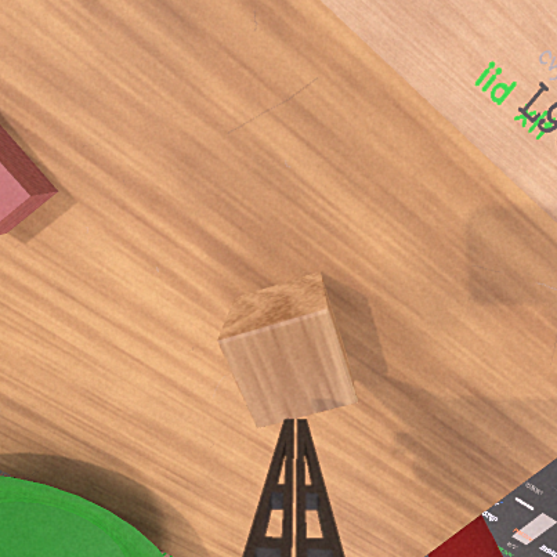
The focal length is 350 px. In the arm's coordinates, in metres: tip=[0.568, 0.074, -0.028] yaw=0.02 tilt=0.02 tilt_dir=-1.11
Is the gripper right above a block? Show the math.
Block: pixel (286, 351)
Where the gripper would land: (295, 389)
Offset right in the picture ≈ -0.004 m
Offset up in the picture ≈ 0.017 m
Picture right, in the arm's axes = (cos(yaw), sin(yaw)) = (cos(0.02), sin(0.02)) = (1.000, 0.020)
Picture up, in the arm's axes = (-sin(yaw), cos(yaw)) = (-0.020, 1.000)
Move = offset right * picture right + offset up * picture up = -0.004 * (1.000, 0.020) + 0.017 * (-0.020, 1.000) = (-0.004, 0.017) m
Target = tip + move = (0.568, 0.074) + (-0.004, 0.017) = (0.564, 0.091) m
Distance to move = sqrt((-0.004)^2 + 0.017^2) = 0.017 m
Lined up (within 0.02 m)? 0.017 < 0.02, so yes
